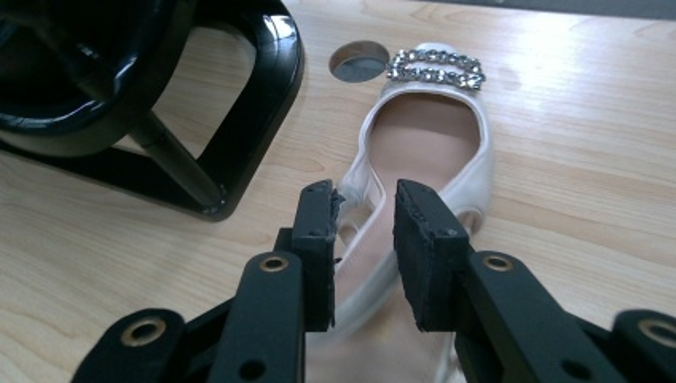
The scene depth at pixel 434,221 is 8.2cm.
The camera is separated from pixel 448,174 by 21.1cm.
The scene depth at pixel 337,31 is 30.7cm.
Going straight from pixel 145,134 to pixel 337,31 covers 20.6cm.
The range from the camera to pixel 493,55 is 26.1cm.
The distance from the camera to pixel 345,114 is 25.7cm.
A string stretched from pixel 345,114 to pixel 493,55 would measure 12.2cm.
